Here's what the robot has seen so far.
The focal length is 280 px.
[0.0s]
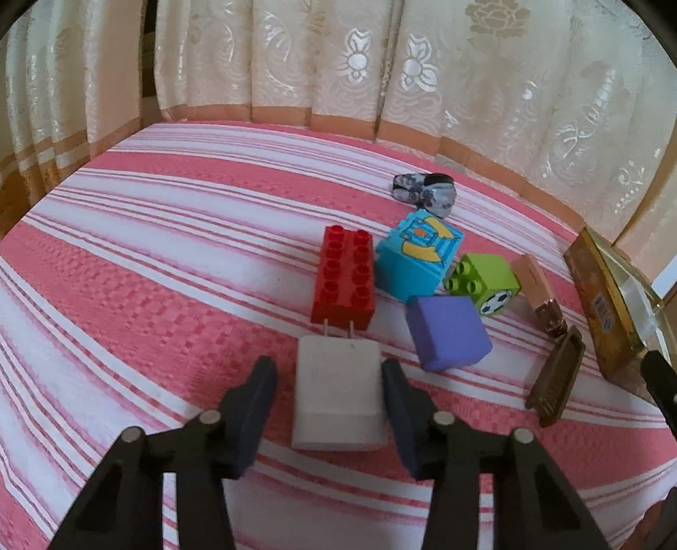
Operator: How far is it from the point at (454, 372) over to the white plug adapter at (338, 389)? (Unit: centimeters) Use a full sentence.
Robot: The distance from the point at (454, 372) to the white plug adapter at (338, 389) is 7.7 centimeters.
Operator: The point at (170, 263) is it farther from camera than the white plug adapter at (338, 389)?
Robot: Yes
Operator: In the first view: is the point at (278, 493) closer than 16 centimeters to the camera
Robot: Yes
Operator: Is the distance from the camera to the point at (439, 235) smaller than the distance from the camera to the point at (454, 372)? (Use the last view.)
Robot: No
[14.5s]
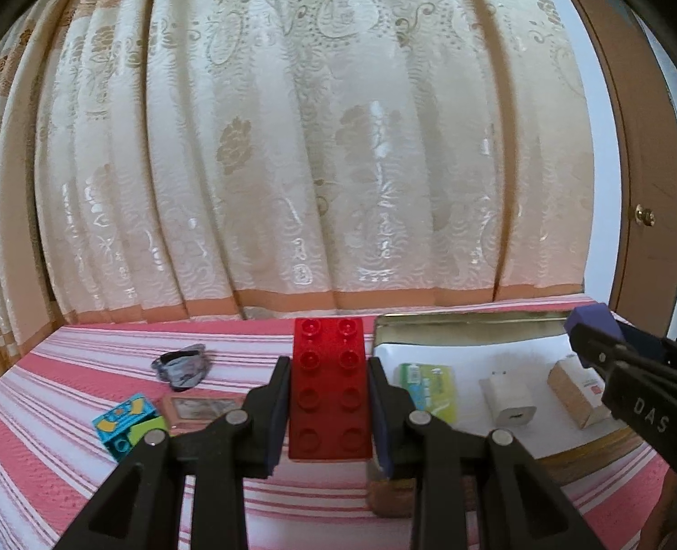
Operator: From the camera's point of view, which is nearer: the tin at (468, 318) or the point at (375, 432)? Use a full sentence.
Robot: Between the tin at (468, 318) and the point at (375, 432), the one that comes first in depth is the point at (375, 432).
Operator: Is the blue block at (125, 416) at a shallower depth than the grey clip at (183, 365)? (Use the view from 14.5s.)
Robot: Yes
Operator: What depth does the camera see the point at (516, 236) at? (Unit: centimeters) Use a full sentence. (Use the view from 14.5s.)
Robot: From the lens, the point at (516, 236) is about 37.4 centimeters away.
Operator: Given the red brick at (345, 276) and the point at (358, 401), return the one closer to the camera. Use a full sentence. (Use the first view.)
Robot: Of the red brick at (345, 276) and the point at (358, 401), nearest the camera position is the point at (358, 401).
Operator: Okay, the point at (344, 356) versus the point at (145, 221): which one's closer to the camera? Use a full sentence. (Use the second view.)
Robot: Out of the point at (344, 356) and the point at (145, 221), closest to the camera is the point at (344, 356).
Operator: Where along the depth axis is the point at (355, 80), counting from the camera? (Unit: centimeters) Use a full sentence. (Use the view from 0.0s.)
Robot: The distance from the camera to the point at (355, 80) is 30.5 centimeters.
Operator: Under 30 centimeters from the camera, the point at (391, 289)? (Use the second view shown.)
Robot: No
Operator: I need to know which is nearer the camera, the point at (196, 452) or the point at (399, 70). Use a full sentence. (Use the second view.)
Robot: Comparing the point at (196, 452) and the point at (399, 70), the smaller distance from the camera belongs to the point at (196, 452).
